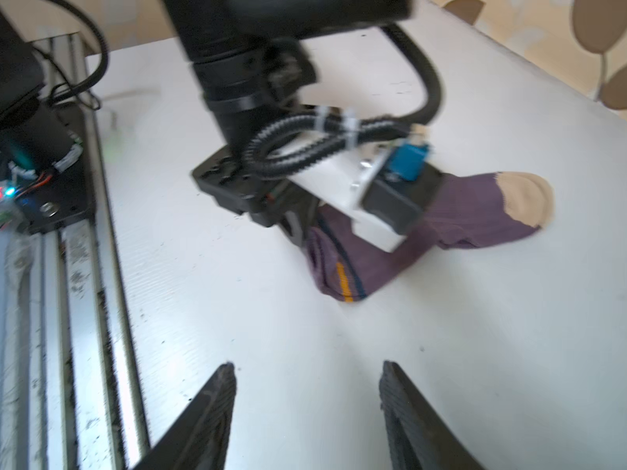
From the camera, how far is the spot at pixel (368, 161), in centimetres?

13.2 centimetres from the camera.

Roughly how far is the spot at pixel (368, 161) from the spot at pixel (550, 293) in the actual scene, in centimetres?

I get 26.1 centimetres.

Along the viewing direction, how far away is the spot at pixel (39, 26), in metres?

Maybe 0.427 metres.

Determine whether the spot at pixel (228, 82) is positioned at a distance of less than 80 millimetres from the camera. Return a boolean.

false

